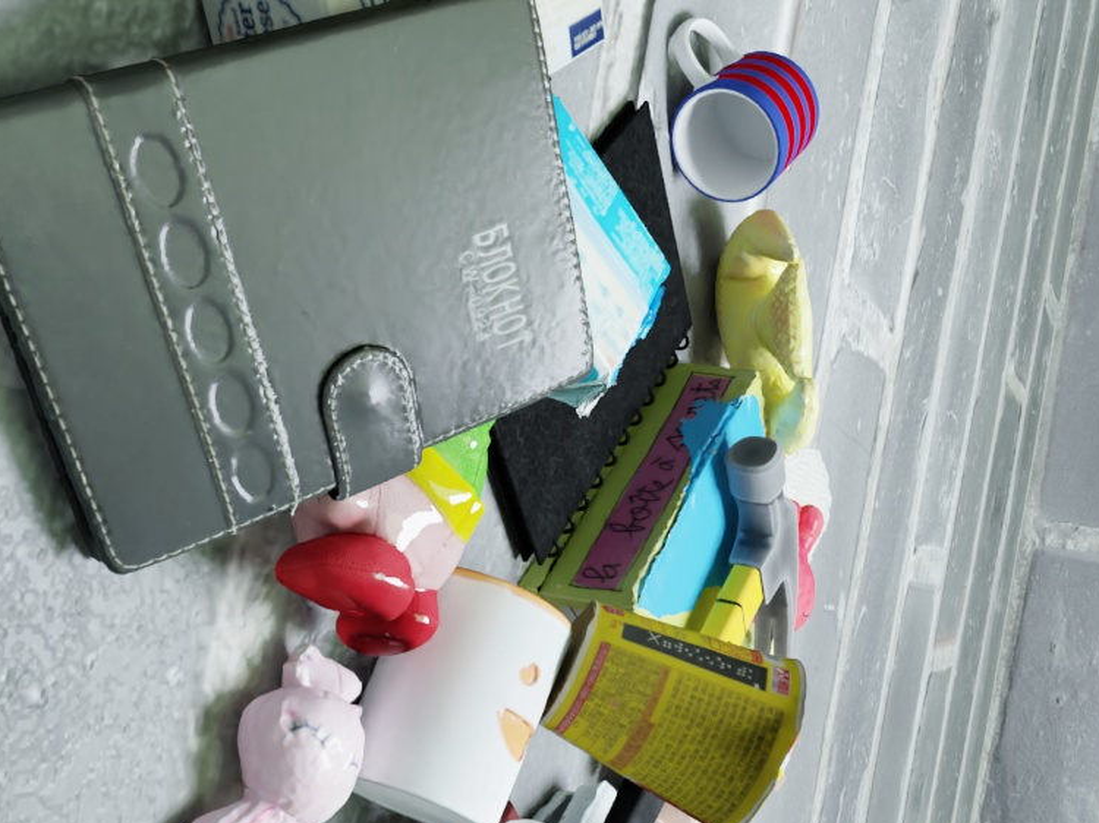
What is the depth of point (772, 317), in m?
0.902
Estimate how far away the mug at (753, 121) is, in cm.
85.9
